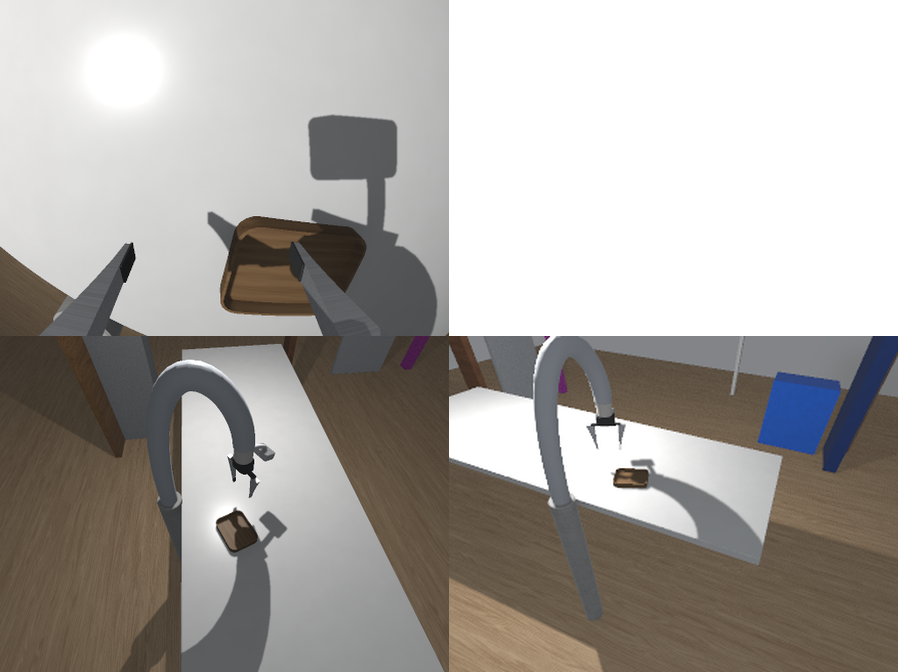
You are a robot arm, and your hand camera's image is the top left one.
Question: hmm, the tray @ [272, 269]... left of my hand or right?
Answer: Right.

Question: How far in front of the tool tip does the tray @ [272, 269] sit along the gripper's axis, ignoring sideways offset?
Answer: 8.5 cm.

